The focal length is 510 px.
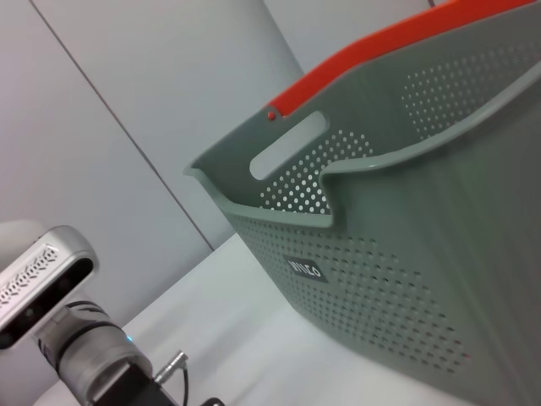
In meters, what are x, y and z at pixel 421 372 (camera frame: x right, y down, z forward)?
(0.099, 0.114, 0.352)

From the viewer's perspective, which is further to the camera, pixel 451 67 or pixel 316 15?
pixel 316 15

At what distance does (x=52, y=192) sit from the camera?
0.790m

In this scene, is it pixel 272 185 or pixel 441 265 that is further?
pixel 272 185

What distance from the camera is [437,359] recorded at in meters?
0.321

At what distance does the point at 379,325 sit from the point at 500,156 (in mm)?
166

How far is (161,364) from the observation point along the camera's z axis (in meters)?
0.634

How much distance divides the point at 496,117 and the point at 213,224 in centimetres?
73.9

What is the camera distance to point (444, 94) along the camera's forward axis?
51.0cm

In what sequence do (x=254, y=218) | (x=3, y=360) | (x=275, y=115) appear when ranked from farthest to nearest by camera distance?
(x=3, y=360) → (x=275, y=115) → (x=254, y=218)

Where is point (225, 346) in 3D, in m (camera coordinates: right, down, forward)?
(-0.057, 0.160, 0.583)

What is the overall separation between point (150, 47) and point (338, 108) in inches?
16.13

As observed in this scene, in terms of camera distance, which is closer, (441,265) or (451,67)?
(441,265)

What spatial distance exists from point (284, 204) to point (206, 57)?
0.424 metres

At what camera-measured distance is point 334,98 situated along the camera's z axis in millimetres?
572

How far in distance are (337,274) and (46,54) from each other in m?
0.635

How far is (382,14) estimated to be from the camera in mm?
661

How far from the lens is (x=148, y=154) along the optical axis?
85.4 centimetres

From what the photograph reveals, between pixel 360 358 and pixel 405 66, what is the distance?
0.968ft

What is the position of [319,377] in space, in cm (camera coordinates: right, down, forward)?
(3.8, 14.9, 44.6)

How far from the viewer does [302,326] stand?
0.528 metres

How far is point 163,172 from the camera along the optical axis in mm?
869

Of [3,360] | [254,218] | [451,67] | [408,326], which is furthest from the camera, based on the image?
[3,360]
